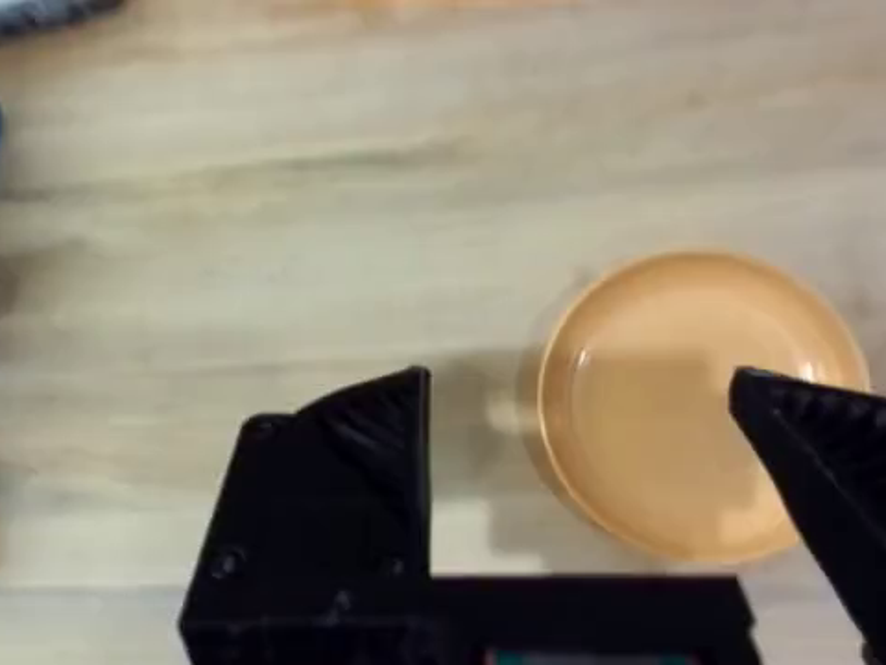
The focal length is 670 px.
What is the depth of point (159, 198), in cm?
46.7
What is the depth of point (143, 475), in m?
0.44
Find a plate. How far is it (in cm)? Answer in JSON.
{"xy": [683, 399], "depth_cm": 39.7}
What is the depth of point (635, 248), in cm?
41.3
